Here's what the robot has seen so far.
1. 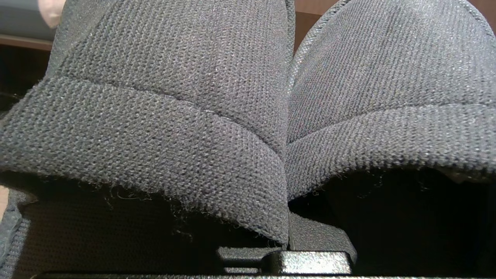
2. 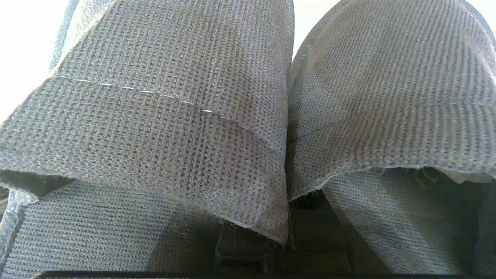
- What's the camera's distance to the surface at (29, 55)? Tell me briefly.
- The surface at (29, 55) sits 15.4 inches from the camera.
